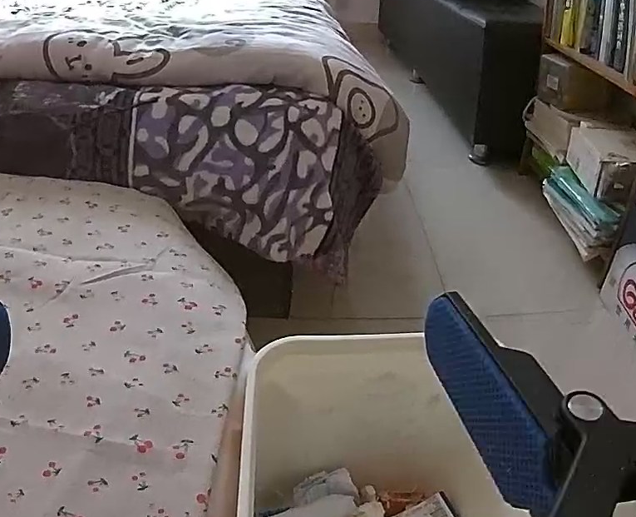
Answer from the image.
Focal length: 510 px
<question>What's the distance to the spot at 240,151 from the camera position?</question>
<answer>Depth: 62.5 cm.</answer>
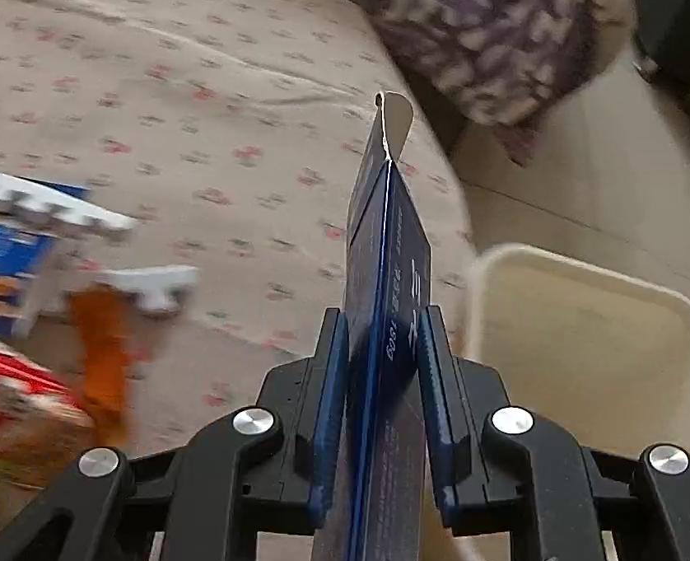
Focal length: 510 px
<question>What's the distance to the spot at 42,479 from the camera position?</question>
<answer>Depth: 19.7 cm.</answer>
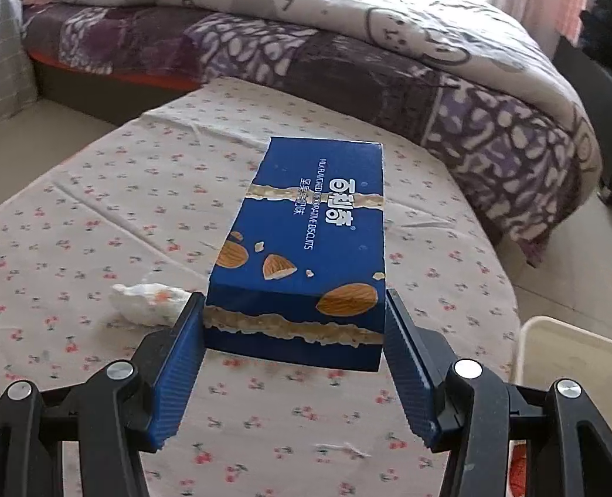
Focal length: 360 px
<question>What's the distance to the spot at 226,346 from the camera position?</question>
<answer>Depth: 11.3 cm.</answer>
